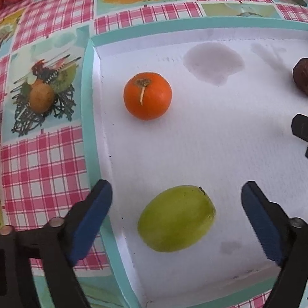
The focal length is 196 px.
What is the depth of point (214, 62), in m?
0.178
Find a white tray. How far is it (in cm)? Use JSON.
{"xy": [235, 146], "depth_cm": 15.4}
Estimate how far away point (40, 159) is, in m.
0.143
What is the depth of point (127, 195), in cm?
13.7
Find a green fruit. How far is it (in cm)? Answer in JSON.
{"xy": [176, 218], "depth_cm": 10.3}
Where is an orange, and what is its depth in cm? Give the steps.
Pixel: (147, 95)
Edges: (122, 96), (172, 96)
Size in pixels = 172 - 122 = 50 px
Physical size ≈ 3.6 cm
Distance = focal length × physical size / size in pixels = 196 × 3.6 / 50 = 14.1 cm
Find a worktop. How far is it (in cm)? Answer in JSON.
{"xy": [44, 153], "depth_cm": 14.5}
